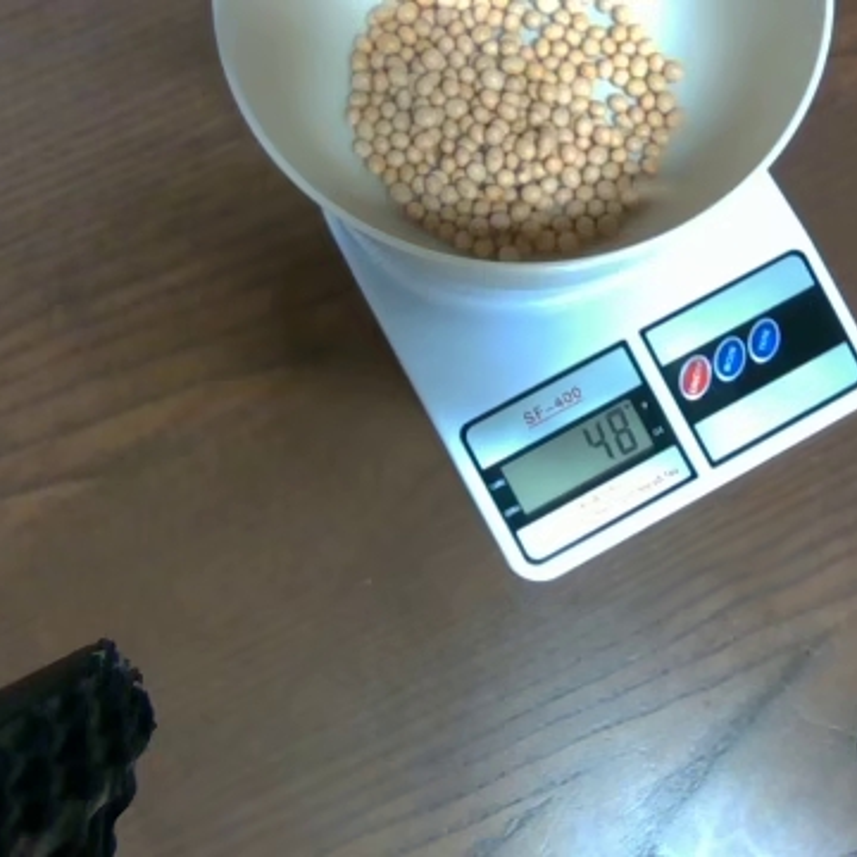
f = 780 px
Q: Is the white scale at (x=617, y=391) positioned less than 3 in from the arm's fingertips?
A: No
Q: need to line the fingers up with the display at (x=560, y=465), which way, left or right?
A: Right
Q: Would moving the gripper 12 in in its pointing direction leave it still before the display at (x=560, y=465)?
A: No
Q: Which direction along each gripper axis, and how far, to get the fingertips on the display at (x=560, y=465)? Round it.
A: Right 1 in, down 2 in, forward 7 in
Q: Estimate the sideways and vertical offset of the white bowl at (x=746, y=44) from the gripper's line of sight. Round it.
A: Right 3 in, up 3 in
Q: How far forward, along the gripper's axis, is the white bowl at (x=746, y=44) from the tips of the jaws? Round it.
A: 8 in
